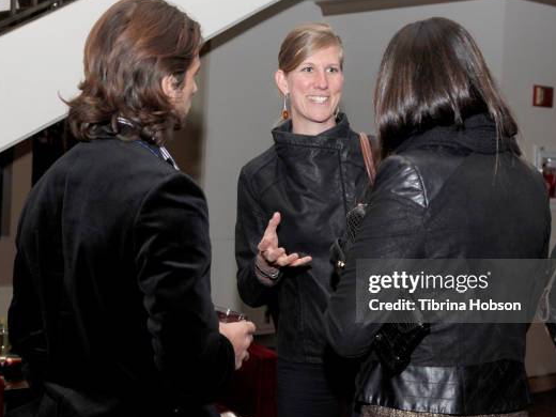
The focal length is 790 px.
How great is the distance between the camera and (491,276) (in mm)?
1520

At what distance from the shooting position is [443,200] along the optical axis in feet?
4.72

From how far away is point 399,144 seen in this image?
1.53 m

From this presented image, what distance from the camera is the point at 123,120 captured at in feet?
4.93

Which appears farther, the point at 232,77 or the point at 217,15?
the point at 232,77

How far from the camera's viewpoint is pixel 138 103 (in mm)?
1503

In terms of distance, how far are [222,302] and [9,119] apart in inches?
121

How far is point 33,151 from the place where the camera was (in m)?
5.82

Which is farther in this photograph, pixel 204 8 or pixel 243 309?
pixel 243 309

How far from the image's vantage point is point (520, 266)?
5.10 ft

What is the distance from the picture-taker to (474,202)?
1.46m

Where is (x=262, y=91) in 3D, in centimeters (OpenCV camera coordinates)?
(-13, -100, 674)

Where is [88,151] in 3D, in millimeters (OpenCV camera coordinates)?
(-357, -108, 1500)

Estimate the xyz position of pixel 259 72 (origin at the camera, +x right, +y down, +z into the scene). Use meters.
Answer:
(-0.16, -1.15, 6.70)

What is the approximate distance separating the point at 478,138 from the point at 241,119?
524cm

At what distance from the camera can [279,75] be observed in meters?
2.64

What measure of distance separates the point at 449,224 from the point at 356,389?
393 mm

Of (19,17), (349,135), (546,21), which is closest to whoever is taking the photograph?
(349,135)

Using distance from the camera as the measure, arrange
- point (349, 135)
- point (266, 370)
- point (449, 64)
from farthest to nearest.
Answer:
point (266, 370)
point (349, 135)
point (449, 64)

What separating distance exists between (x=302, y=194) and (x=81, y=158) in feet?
3.33

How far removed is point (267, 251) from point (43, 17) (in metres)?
2.37

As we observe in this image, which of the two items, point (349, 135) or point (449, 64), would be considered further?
point (349, 135)

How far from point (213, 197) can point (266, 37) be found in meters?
1.43
